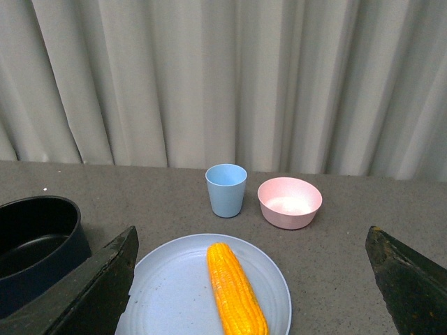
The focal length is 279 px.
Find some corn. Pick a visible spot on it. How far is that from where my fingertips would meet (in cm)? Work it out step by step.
Where the fingertips would meet: pixel (245, 233), depth ≈ 10.0 cm
Corn: pixel (234, 288), depth ≈ 34.1 cm
Ahead = object depth - fingertip depth = 34.1 - 10.0 = 24.1 cm
Right of the fingertips ≈ 0.5 cm
Down from the fingertips ≈ 12.3 cm
Total distance = √(ahead² + right² + down²) = √(24.1² + 0.5² + 12.3²) = 27.1 cm
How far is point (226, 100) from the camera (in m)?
0.62
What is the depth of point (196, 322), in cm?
35.5
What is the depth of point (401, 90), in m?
0.60
